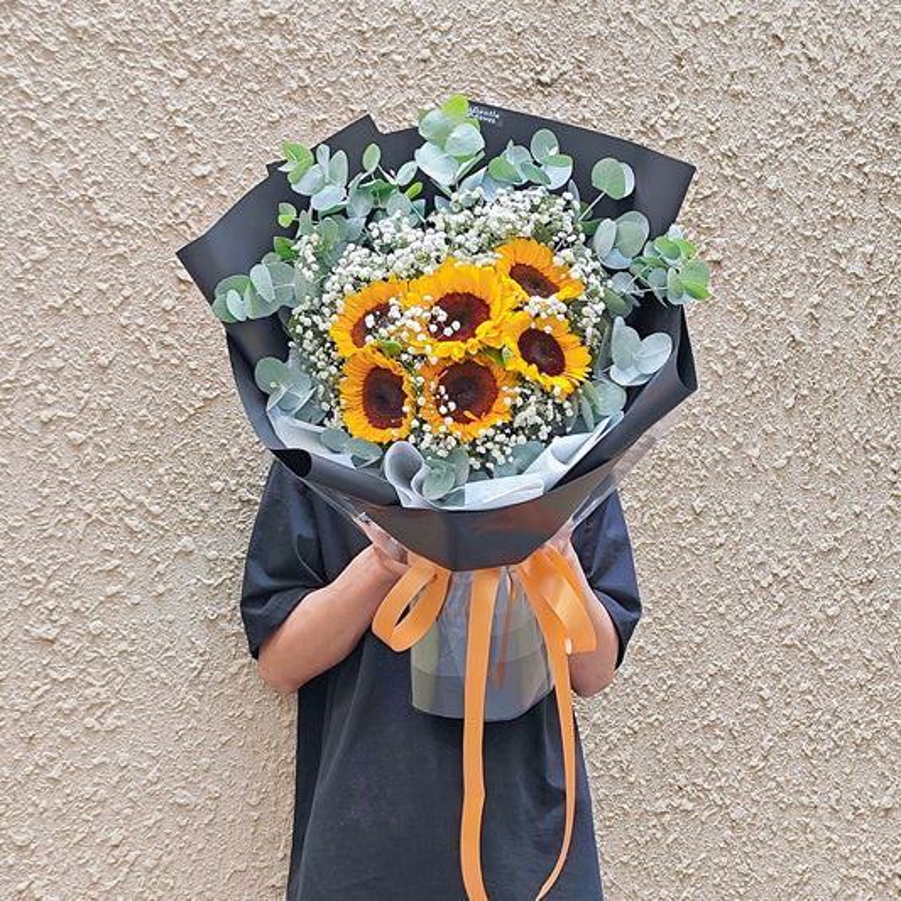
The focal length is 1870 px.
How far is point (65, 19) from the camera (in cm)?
237.9
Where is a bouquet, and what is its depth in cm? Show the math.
Position in the image: (464, 374)
Endpoints: (436, 110), (545, 888)
Apparent span = sqrt((545 - 436)**2 + (888 - 110)**2) = 786 px
True span ~ 84.0 cm
Depth = focal length * true span / apparent span = 1870 * 84.0 / 786 = 199.8 cm
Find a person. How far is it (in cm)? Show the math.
Position in the image: (401, 746)
Endpoints: (266, 485), (550, 898)
Apparent span = sqrt((550 - 266)**2 + (898 - 485)**2) = 501 px
True span ~ 60.0 cm
Depth = focal length * true span / apparent span = 1870 * 60.0 / 501 = 224.0 cm
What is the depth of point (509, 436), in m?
1.963
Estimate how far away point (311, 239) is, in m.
1.996
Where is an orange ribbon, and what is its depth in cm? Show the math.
Position in the image: (558, 639)
Endpoints: (487, 572), (538, 900)
Apparent span = sqrt((538 - 487)**2 + (900 - 572)**2) = 332 px
True span ~ 36.8 cm
Depth = focal length * true span / apparent span = 1870 * 36.8 / 332 = 207.3 cm
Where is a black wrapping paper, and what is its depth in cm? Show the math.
Position in the image: (371, 489)
Endpoints: (229, 327), (690, 357)
Apparent span = sqrt((690 - 229)**2 + (357 - 327)**2) = 462 px
True span ~ 49.2 cm
Depth = focal length * true span / apparent span = 1870 * 49.2 / 462 = 199.1 cm
